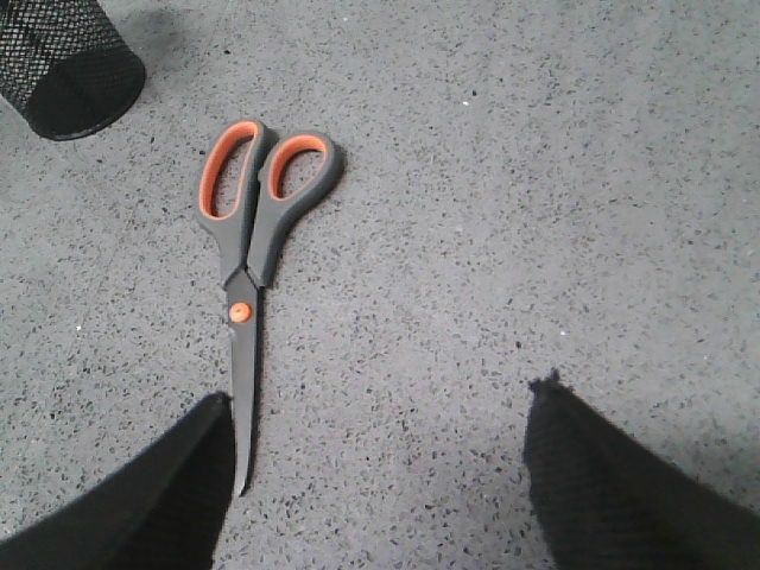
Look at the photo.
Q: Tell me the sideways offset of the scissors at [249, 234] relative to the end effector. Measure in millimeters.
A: 66 mm left
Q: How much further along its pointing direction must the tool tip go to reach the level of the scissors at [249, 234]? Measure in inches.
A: 7.4 in
